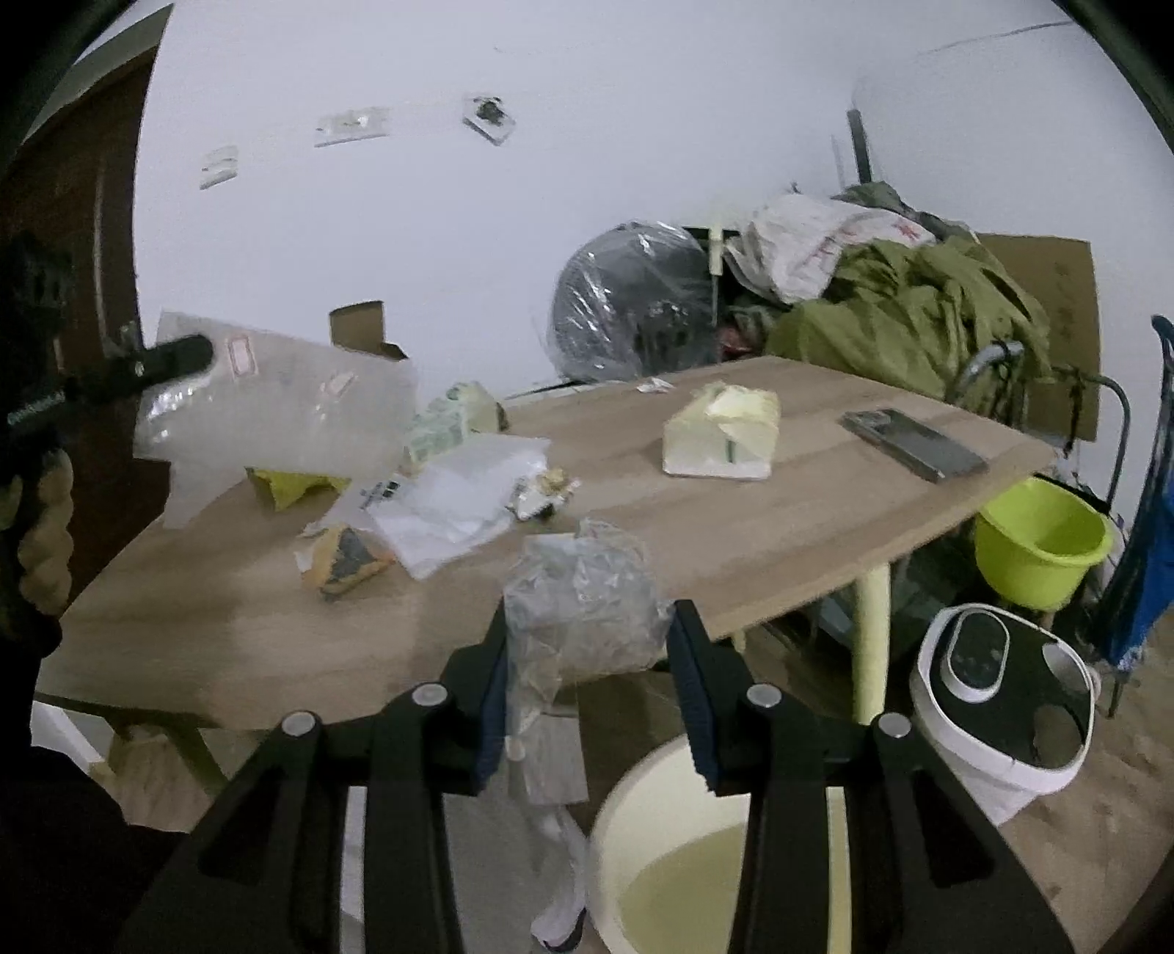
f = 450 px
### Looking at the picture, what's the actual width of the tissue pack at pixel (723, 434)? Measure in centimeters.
about 9.7 cm

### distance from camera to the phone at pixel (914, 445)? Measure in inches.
about 13.3 in

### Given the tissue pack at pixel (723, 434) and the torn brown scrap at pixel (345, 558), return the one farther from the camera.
the tissue pack

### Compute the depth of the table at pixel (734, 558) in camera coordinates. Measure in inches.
about 10.6 in

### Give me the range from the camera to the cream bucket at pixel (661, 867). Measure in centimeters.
about 24.8 cm

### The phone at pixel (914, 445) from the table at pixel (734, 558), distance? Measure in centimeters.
about 23.5 cm

